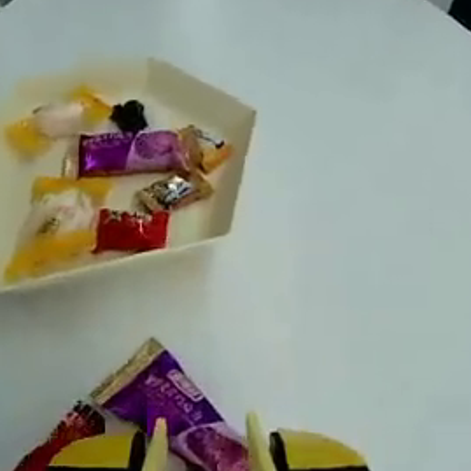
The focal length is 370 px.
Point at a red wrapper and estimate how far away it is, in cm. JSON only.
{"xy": [121, 231], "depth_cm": 19.2}
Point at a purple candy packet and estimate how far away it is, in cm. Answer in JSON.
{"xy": [149, 391], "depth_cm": 15.7}
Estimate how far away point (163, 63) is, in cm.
26.2
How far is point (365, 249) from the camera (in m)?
0.23
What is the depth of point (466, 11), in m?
1.54
